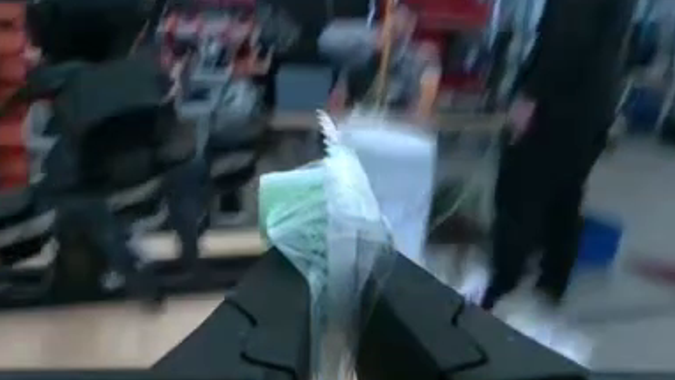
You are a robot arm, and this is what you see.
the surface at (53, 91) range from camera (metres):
0.3
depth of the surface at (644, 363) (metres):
2.3
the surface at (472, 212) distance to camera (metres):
3.3
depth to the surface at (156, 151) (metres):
0.3
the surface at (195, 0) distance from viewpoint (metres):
2.1
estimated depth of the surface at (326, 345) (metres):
0.1
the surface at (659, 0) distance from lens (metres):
5.1
